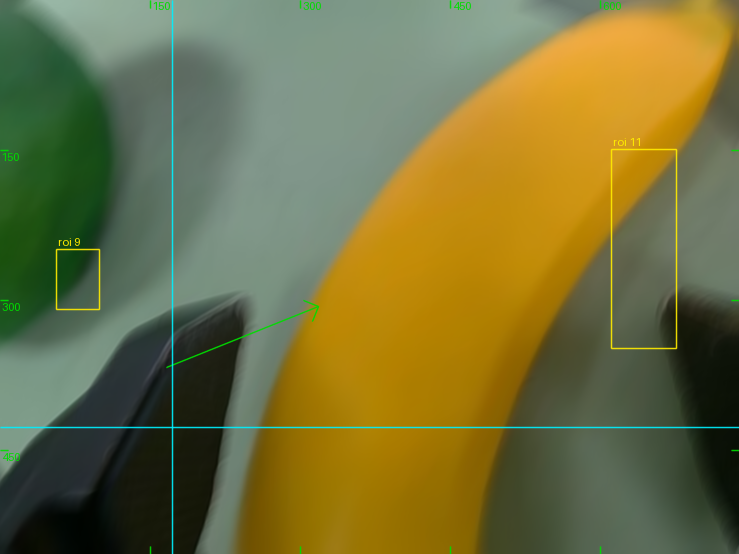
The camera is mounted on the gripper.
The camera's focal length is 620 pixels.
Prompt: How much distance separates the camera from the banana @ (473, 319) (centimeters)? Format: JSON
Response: {"answer_cm": 8.7}

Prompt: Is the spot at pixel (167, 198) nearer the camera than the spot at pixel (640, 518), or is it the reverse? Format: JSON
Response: {"answer": "spot at pixel (640, 518)"}

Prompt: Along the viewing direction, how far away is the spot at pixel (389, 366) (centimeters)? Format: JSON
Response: {"answer_cm": 8.7}

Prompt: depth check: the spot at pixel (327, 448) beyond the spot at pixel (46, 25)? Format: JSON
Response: {"answer": false}

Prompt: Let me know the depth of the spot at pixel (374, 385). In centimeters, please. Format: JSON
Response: {"answer_cm": 8.6}

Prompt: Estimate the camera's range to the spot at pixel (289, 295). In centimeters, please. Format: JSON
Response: {"answer_cm": 11.9}

